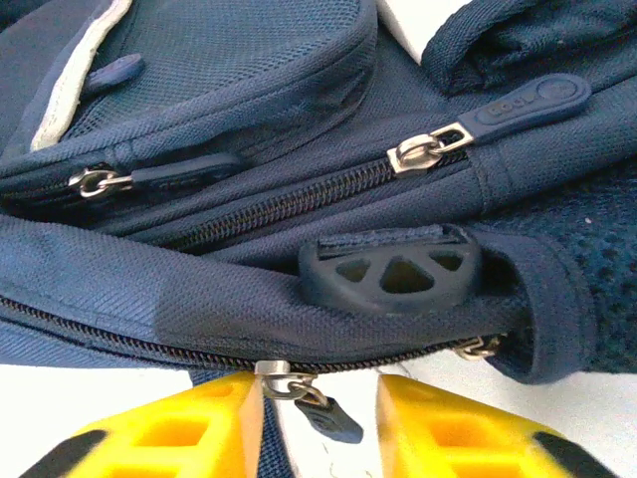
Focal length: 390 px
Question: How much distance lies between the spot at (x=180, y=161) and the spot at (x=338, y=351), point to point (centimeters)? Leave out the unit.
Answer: 6.7

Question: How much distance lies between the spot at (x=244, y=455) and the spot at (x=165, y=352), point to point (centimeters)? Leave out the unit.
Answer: 2.5

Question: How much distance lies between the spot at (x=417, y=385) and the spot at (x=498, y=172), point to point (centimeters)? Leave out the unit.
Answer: 5.0

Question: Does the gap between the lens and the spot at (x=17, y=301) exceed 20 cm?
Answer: no

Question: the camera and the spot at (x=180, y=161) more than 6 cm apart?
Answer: yes

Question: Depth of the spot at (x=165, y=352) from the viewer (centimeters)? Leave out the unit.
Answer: 7.3

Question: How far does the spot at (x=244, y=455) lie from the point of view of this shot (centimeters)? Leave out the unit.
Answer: 7.5

